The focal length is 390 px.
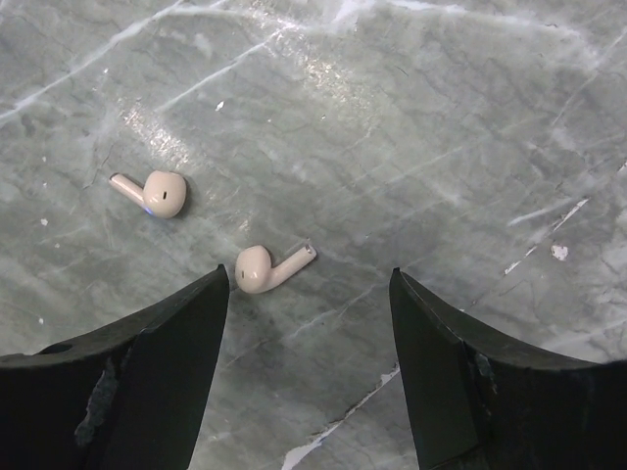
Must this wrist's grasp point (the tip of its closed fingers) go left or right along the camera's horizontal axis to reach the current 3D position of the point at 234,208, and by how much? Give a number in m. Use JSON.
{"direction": "left", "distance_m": 0.029}

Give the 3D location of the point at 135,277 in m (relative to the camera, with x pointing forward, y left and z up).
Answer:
(0.161, 0.078, -0.019)

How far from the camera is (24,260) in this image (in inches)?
6.43

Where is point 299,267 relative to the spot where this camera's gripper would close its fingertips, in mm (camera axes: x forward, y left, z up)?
(3, 3, 5)

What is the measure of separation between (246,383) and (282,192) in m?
0.084

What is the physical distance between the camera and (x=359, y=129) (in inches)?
5.73

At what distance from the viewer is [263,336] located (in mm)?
161

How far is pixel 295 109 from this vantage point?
146mm

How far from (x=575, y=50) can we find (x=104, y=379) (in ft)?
0.566

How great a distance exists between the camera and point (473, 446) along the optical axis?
2.73 inches

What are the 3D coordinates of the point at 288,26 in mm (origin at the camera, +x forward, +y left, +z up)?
(141, 12, 76)

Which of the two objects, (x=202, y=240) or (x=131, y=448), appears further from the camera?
(x=202, y=240)

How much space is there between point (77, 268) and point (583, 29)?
0.217 metres

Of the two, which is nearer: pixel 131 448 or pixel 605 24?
pixel 131 448

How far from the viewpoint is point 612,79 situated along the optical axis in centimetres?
13.7

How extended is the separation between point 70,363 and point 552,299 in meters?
0.159

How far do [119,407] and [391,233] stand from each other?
0.108 m

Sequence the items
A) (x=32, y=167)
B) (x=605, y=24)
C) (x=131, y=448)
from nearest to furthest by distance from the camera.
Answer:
(x=131, y=448), (x=605, y=24), (x=32, y=167)

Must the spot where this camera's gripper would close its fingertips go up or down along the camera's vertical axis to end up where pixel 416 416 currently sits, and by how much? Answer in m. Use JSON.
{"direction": "down", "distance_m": 0.033}

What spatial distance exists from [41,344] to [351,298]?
5.46 inches

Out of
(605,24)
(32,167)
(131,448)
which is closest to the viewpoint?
(131,448)

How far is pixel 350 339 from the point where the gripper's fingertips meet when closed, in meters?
0.032

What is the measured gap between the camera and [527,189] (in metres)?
0.145

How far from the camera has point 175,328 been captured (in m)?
0.099

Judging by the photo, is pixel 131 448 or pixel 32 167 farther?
pixel 32 167

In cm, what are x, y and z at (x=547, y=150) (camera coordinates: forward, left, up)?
(14.2, -8.4, 3.1)

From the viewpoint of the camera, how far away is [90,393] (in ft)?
0.208
